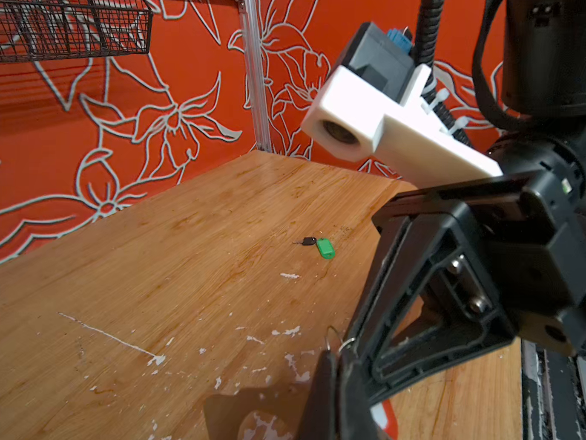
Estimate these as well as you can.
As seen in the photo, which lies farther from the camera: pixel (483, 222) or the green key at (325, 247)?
The farther one is the green key at (325, 247).
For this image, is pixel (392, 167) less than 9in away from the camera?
yes
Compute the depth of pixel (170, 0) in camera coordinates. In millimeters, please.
That's 644mm.
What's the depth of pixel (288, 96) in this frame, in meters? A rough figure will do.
0.86m from the camera.
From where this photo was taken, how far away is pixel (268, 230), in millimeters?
Close to 537mm.
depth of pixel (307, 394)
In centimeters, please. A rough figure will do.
Its depth is about 29cm.
